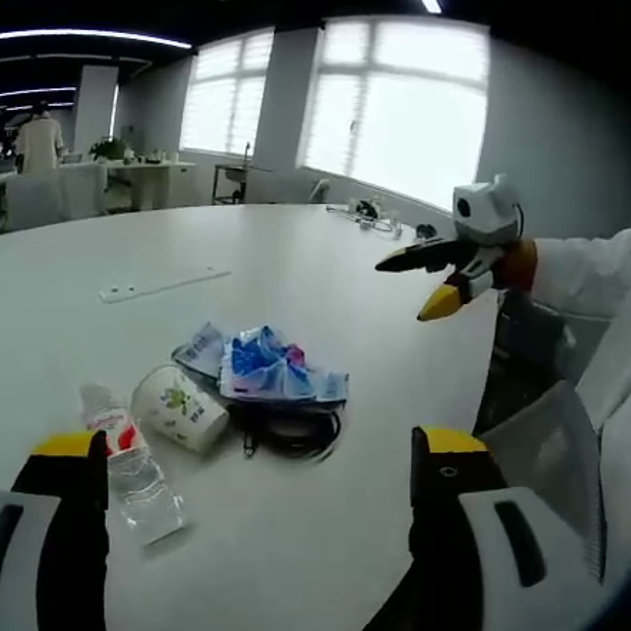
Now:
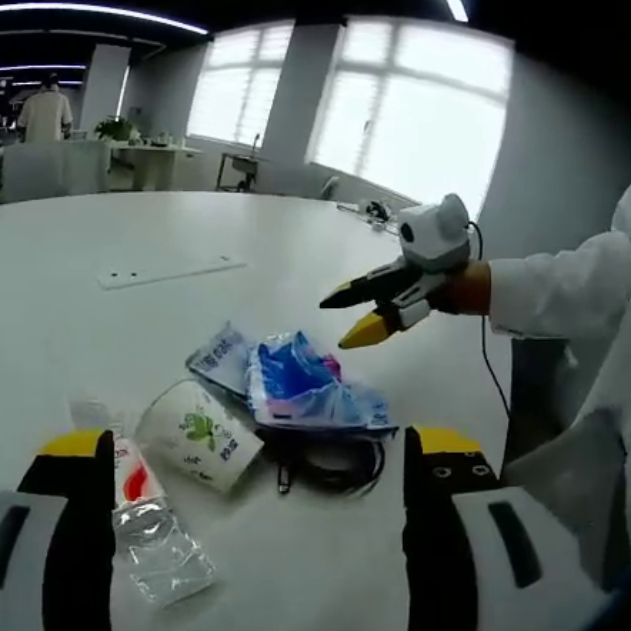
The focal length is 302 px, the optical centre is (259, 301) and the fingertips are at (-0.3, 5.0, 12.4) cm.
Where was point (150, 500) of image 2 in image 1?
[138, 451]
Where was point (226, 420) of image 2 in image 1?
[196, 393]
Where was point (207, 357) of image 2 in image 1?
[189, 351]
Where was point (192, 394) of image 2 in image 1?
[171, 375]
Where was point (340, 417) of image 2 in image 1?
[289, 390]
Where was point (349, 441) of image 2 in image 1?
[306, 413]
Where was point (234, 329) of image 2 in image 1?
[213, 327]
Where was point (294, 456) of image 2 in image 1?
[259, 426]
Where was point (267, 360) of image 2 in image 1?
[239, 351]
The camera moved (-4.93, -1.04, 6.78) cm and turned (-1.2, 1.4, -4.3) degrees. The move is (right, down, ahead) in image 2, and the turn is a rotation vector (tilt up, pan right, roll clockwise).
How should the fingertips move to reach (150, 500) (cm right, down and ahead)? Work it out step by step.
Match in image 1: (138, 451)
Lens distortion: too large to triangulate
Depth by eye ≈ 14.4 cm
Right of the camera ≈ -6.6 cm
Down from the camera ≈ 12.0 cm
From the fingertips = (right, down, depth) − fingertips = (-6.6, 12.0, 14.4) − (-0.3, 5.0, 12.4) = (-6.3, 7.0, 2.0) cm
Between the fingers? no
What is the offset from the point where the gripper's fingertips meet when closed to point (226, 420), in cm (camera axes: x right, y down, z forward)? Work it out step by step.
Match in image 1: (196, 393)
Lens distortion: small
Corrected for the turn = (196, 393) rotated by (1.2, -1.4, 4.3) degrees = (182, 381)
Disparity in x = 182 − 226 = -44 px
Pixels from centre = 182 − 259 = -77 px
Depth = (focal length × move right − pixels from centre × move ahead) ÷ disparity = (302 × (-4.93) − (-77) × 6.78) ÷ (-44) = (-1488.86 − (-522.06)) ÷ (-44) = -966.8 ÷ (-44) = 22.0 cm
Right of the camera ≈ -2.6 cm
Down from the camera ≈ 9.3 cm
From the fingertips = (right, down, depth) − fingertips = (-2.6, 9.3, 22.0) − (-0.3, 5.0, 12.4) = (-2.3, 4.3, 9.6) cm
Between the fingers? no
